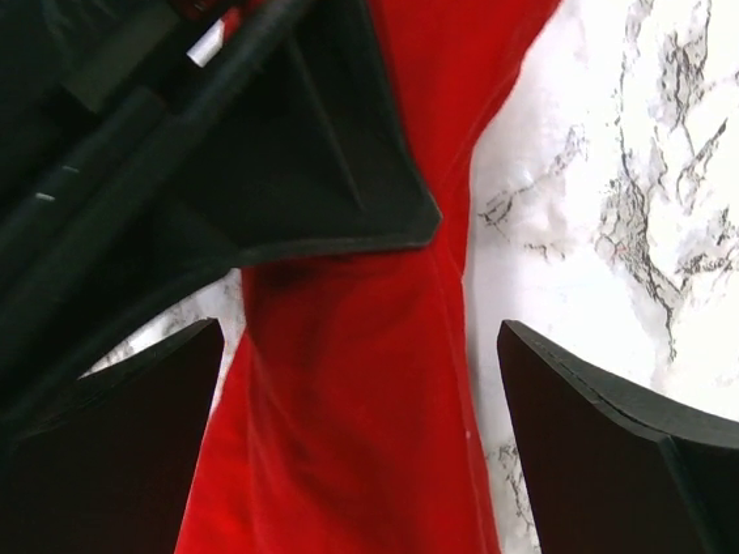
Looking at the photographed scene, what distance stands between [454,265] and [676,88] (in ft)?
0.332

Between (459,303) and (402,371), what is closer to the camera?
(402,371)

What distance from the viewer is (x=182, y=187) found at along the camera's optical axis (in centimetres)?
8.8

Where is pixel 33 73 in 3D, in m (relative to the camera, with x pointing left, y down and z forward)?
(0.043, -0.026, 0.066)

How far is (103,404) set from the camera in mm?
89

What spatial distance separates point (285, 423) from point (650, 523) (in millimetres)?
96

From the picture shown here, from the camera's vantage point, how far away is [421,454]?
13.5 centimetres

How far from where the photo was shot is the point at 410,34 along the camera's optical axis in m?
0.114

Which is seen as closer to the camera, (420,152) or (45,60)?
(45,60)

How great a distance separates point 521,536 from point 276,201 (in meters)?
0.158

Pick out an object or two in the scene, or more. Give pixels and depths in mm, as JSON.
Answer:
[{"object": "cloth", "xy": [348, 420], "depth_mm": 136}]

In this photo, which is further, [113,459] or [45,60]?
[113,459]

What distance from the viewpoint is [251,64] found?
0.082m

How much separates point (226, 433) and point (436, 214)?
0.347ft

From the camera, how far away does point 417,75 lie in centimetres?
12.1

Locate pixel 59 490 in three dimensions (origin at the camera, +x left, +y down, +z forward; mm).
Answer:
(47, 32, 77)

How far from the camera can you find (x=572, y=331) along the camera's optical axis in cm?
18.2

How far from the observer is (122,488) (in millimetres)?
96
